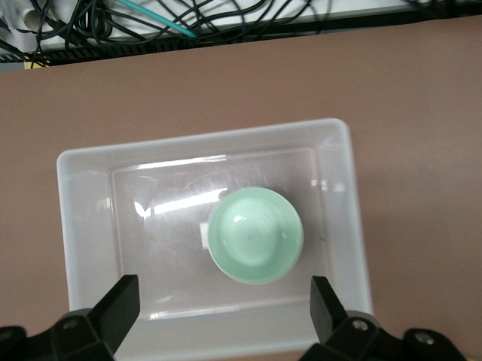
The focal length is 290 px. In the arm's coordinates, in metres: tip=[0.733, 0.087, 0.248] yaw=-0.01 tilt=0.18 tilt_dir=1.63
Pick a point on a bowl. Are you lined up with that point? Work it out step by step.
Bowl: pixel (254, 229)
Going straight down, the gripper lands at: (239, 243)
Offset right in the picture ≈ 0.023 m
Offset up in the picture ≈ 0.018 m
Picture right, in the arm's axes = (cos(yaw), sin(yaw)) = (cos(-0.01), sin(-0.01)) = (1.000, -0.010)
Picture up, in the arm's axes = (-sin(yaw), cos(yaw)) = (0.010, 1.000)
Move = offset right × picture right + offset up × picture up = 0.023 × (1.000, -0.010) + 0.018 × (0.010, 1.000) = (0.023, 0.018) m
New position = tip + move = (0.733, 0.087) + (0.023, 0.018) = (0.756, 0.105) m
Length of the move = √(0.023² + 0.018²) = 0.029 m
Lined up (within 0.02 m)? 0.029 ≥ 0.02, so no
